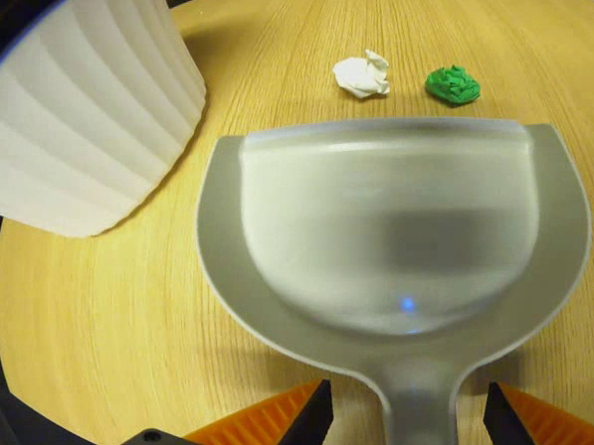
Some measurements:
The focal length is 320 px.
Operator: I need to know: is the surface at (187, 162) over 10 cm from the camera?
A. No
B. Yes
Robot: B
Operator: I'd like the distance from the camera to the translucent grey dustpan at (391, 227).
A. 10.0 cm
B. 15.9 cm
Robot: B
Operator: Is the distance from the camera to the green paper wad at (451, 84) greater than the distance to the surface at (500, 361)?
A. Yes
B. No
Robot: A
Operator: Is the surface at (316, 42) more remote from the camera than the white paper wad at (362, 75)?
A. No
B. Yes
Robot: B
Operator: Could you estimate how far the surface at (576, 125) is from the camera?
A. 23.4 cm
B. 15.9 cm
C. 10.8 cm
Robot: B
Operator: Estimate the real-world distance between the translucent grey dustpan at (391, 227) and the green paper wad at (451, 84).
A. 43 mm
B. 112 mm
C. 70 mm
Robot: B
